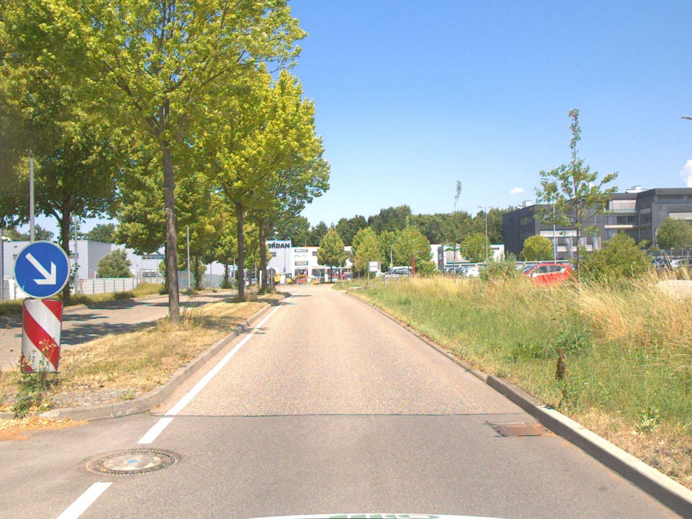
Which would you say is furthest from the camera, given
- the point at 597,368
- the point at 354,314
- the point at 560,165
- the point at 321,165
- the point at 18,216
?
the point at 321,165

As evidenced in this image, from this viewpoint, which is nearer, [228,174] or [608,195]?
[608,195]

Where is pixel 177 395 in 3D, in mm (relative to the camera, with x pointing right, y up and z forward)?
(-2012, -1550, 8357)

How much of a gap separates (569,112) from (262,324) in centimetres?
929

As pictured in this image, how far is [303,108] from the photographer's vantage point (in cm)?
2634

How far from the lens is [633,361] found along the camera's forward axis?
865 centimetres

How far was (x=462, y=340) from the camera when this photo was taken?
12777 millimetres

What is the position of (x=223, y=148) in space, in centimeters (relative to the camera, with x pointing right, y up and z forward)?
(-449, 389, 2558)

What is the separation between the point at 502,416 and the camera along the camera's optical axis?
22.8 ft

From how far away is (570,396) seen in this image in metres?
7.08

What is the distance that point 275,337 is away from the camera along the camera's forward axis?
49.3ft

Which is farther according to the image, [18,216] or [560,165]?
[18,216]

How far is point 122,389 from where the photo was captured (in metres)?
7.91

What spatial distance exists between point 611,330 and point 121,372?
23.7 feet

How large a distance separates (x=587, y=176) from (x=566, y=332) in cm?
816

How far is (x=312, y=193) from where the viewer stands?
135ft

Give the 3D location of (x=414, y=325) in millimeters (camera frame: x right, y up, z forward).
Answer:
(1644, -1524, 16834)

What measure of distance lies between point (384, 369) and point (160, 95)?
7324 millimetres

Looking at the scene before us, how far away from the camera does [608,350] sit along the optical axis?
9.66 m

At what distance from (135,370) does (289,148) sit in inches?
677

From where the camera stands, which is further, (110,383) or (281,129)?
(281,129)

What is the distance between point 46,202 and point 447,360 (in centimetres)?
1970

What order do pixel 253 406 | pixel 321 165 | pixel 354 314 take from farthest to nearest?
pixel 321 165 → pixel 354 314 → pixel 253 406
